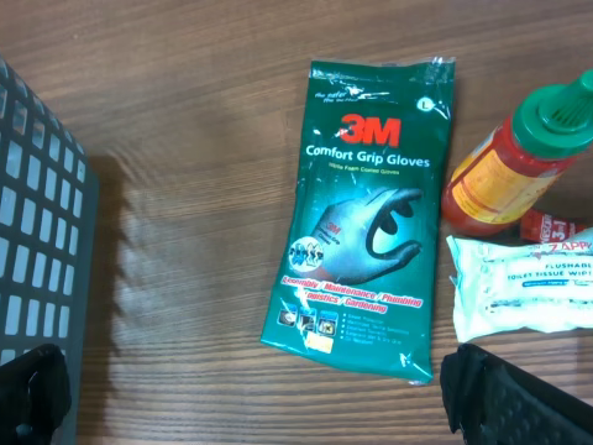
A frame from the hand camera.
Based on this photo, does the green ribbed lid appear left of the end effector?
no
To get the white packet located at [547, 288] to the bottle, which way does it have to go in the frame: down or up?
up
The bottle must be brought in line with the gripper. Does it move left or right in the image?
left
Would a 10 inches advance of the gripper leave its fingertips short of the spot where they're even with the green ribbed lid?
no
